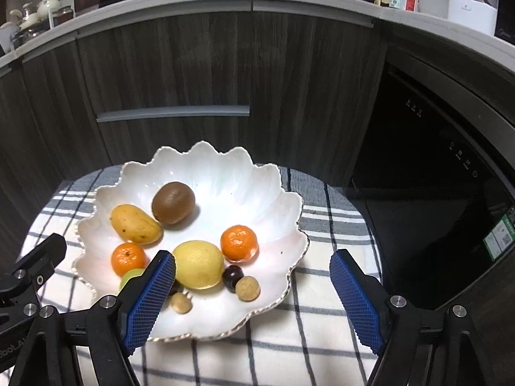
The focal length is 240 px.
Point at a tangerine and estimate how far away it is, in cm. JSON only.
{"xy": [239, 240], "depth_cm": 27.2}
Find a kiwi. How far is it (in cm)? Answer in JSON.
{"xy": [174, 201], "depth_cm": 30.1}
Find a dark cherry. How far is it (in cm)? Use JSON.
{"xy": [232, 275], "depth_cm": 24.9}
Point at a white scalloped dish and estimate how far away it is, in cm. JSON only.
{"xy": [234, 191], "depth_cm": 35.2}
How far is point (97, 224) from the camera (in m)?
0.271
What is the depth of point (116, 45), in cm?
56.3
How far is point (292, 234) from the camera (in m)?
0.269
